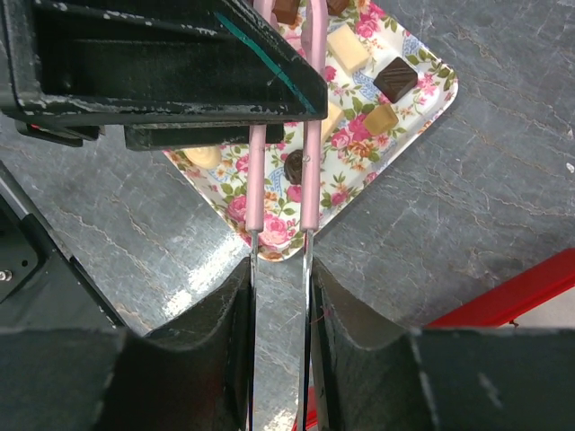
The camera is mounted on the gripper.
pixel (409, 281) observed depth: 27 cm
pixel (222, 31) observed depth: 10 cm
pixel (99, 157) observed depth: 33 cm
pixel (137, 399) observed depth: 4 cm
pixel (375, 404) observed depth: 5 cm
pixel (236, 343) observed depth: 9 cm
